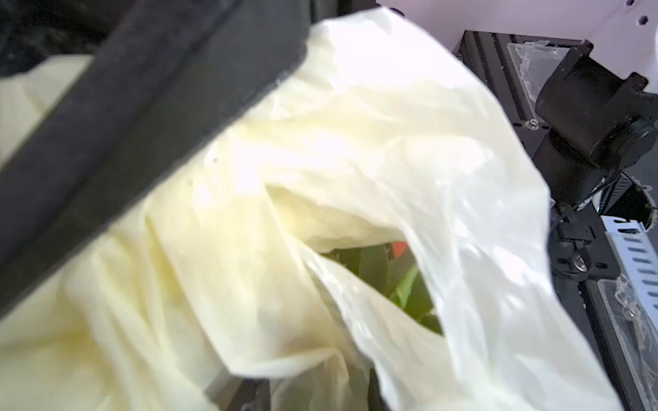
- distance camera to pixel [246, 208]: 7 cm
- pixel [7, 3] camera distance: 6 cm
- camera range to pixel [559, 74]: 34 cm
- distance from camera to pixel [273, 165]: 7 cm
